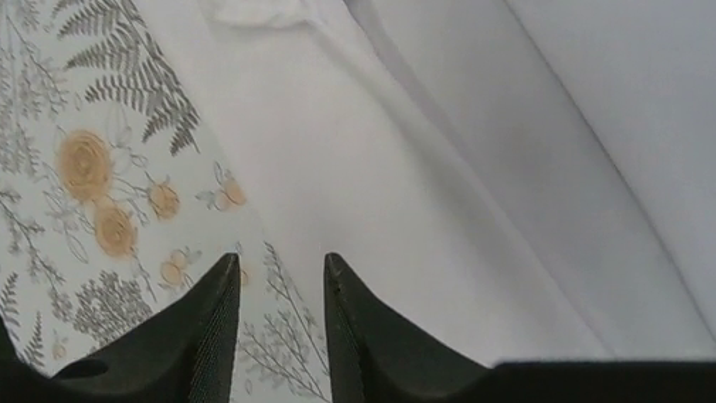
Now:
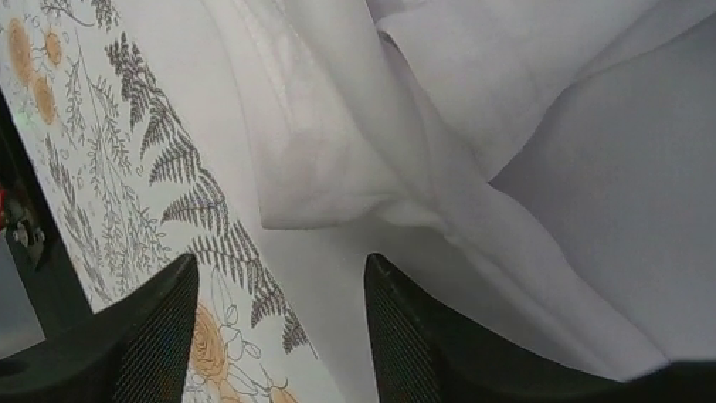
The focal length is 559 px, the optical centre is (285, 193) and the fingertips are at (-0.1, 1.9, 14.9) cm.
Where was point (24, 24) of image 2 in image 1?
out of view
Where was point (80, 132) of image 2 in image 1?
out of view
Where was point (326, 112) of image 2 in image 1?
out of view
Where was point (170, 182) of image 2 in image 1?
[83, 35]
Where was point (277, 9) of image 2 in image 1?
out of view
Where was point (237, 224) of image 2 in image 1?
[146, 63]
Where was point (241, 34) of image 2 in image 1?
out of view
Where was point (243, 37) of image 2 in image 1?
out of view
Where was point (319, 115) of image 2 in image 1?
out of view
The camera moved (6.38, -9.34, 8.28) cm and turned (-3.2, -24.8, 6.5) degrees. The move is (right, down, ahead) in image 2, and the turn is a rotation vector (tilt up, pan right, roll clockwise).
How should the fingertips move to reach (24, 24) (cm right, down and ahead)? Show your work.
In image 1: out of view, so can't triangulate
Depth by eye: about 32.2 cm
Right of the camera: about -15.2 cm
Down from the camera: about -9.8 cm
From the fingertips = (right, down, depth) - fingertips = (-15.2, -9.8, 32.2) - (-0.1, 1.9, 14.9) = (-15.1, -11.7, 17.3) cm
Between the fingers? no
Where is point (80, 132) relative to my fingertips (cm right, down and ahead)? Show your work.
In image 1: out of view, so can't triangulate
Depth by eye: about 29.5 cm
Right of the camera = (x - centre x) * depth / focal length = (80 - 285) * 29.5 / 559 = -10.8 cm
Down from the camera = (y - centre y) * depth / focal length = (132 - 193) * 29.5 / 559 = -3.2 cm
From the fingertips = (right, down, depth) - fingertips = (-10.8, -3.2, 29.5) - (-0.1, 1.9, 14.9) = (-10.7, -5.1, 14.6) cm
Between the fingers? no
